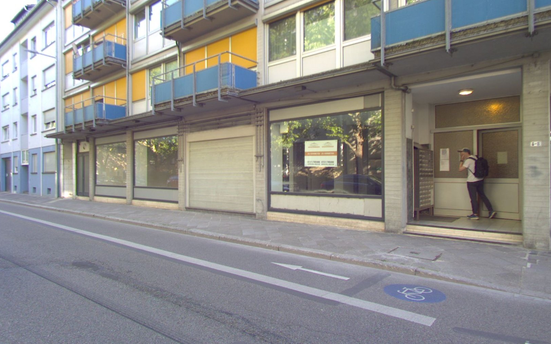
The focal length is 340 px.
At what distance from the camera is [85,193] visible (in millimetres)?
18275

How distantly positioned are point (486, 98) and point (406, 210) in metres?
3.80

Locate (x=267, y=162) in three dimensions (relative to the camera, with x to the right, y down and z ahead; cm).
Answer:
(-27, -28, 1047)

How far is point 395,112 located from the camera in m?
8.07

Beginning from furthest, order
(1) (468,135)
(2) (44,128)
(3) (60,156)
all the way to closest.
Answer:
(2) (44,128) → (3) (60,156) → (1) (468,135)

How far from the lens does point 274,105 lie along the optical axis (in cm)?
1018

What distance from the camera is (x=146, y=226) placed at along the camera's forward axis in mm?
10253

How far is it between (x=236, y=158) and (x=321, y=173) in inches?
401

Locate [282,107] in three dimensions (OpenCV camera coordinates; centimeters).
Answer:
(19, -185, 1008)

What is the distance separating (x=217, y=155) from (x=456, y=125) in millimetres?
7343

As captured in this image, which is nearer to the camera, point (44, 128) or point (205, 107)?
point (205, 107)

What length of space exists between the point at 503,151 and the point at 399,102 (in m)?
3.30

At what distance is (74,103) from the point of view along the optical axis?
19.3 meters

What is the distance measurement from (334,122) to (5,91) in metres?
31.9

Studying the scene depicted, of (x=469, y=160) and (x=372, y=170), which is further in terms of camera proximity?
(x=372, y=170)

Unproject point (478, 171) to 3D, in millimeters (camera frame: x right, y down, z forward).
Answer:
(5014, -5, 8834)

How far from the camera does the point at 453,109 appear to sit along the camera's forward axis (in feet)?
31.6

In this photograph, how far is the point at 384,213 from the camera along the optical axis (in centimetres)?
833

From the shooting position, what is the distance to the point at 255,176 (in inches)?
421

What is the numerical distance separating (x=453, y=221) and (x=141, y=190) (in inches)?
478

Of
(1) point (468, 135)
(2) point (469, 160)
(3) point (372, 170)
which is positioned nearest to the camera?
(2) point (469, 160)

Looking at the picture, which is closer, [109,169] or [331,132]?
[331,132]

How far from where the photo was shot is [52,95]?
21.1m
